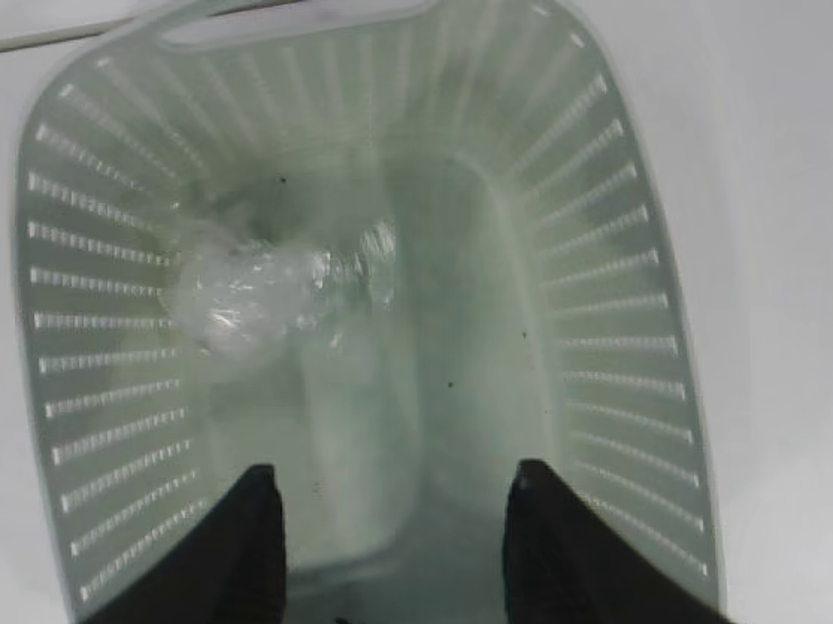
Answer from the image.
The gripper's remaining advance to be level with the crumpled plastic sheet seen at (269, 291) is 146 millimetres.
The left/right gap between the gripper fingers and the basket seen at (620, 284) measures 69 millimetres to the right.
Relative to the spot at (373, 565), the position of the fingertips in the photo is higher.
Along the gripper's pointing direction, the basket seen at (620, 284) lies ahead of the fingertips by 98 millimetres.
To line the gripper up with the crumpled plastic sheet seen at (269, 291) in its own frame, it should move 41 millimetres to the left and 23 millimetres down.
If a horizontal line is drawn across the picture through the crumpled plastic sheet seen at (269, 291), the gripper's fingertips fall below it.
